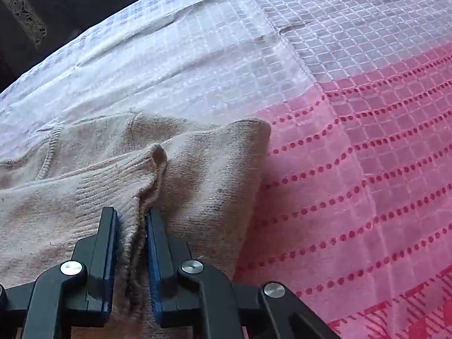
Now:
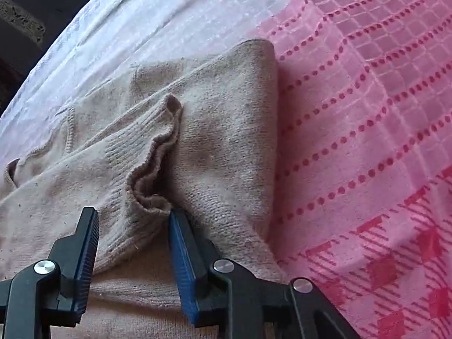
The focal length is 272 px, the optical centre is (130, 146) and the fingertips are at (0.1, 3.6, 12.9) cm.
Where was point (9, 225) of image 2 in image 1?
out of view
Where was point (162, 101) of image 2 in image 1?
[147, 151]
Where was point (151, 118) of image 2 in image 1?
[132, 164]
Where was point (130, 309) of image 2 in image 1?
out of view
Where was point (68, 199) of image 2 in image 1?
[31, 226]
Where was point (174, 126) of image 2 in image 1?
[155, 181]
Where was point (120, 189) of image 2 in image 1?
[82, 231]
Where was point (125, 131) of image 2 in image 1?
[102, 171]
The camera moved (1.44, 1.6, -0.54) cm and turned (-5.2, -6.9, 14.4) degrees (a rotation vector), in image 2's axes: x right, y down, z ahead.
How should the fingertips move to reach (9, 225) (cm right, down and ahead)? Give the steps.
In image 1: out of view, so can't triangulate
Depth by eye ≈ 27.8 cm
Right of the camera ≈ -13.8 cm
Down from the camera ≈ 9.0 cm
From the fingertips = (right, down, depth) - fingertips = (-13.8, 9.0, 27.8) - (0.1, 3.6, 12.9) = (-13.9, 5.4, 14.9) cm
Would closing now pinch that exact spot? no
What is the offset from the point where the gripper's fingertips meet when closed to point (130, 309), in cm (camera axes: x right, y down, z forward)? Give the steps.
In image 1: out of view, so can't triangulate
Depth by eye ≈ 13.5 cm
Right of the camera ≈ 0.0 cm
Down from the camera ≈ 9.3 cm
From the fingertips = (right, down, depth) - fingertips = (0.0, 9.3, 13.5) - (0.1, 3.6, 12.9) = (-0.1, 5.7, 0.6) cm
Would closing now pinch that exact spot? no
